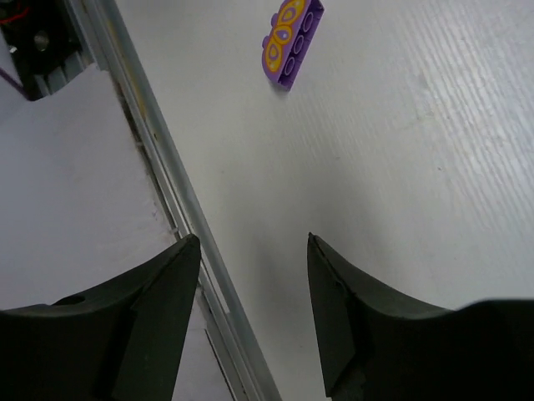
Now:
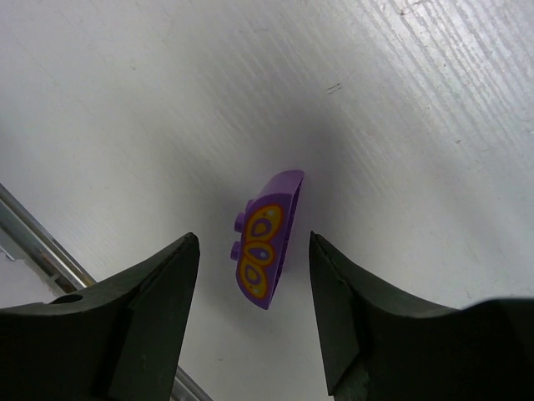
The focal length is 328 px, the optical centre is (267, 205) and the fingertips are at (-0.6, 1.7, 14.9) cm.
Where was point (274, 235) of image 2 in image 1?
[295, 20]
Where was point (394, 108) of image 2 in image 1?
out of view
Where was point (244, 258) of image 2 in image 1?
[271, 39]
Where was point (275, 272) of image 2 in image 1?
[289, 50]
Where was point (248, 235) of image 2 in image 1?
[279, 20]
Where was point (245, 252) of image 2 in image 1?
[273, 34]
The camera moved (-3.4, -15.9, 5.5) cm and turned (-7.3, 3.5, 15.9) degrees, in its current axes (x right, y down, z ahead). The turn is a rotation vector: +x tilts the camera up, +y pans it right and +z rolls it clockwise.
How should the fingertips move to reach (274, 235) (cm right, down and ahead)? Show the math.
Match in image 1: (295, 20)
Lens distortion: small
Corrected for the turn = (295, 20) rotated by (7.3, -3.5, -15.9) degrees = (214, -37)
Shift in y = -37 − 235 = -272 px
Pixels from centre = -37 − 205 = -242 px
Depth = (focal length × move down − pixels from centre × move ahead) / shift = (328 × (-15.9) − (-242) × 5.5) / (-272) = (-5215.2 − (-1331)) / (-272) = -3884.2 / (-272) = 14.3 cm
Right of the camera = (x − centre x) × depth / focal length = (274 − 267) × 14.3 / 328 = 0.3 cm
Down from the camera = (y − centre y) × depth / focal length = (235 − 205) × 14.3 / 328 = 1.3 cm
From the fingertips = (right, down, depth) − fingertips = (0.3, 1.3, 14.3) − (-0.6, 1.7, 14.9) = (0.9, -0.4, -0.6) cm
Is that point where the fingertips would close? yes
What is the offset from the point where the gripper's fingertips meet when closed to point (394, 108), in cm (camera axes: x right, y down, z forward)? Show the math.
Match in image 1: out of view, so can't triangulate
Estimated depth ≈ 13.8 cm
Right of the camera = (x − centre x) × depth / focal length = (394 − 267) × 13.8 / 328 = 5.3 cm
Down from the camera = (y − centre y) × depth / focal length = (108 − 205) × 13.8 / 328 = -4.1 cm
From the fingertips = (right, down, depth) − fingertips = (5.3, -4.1, 13.8) − (-0.6, 1.7, 14.9) = (5.9, -5.8, -1.1) cm
Is that point where the fingertips would close? no
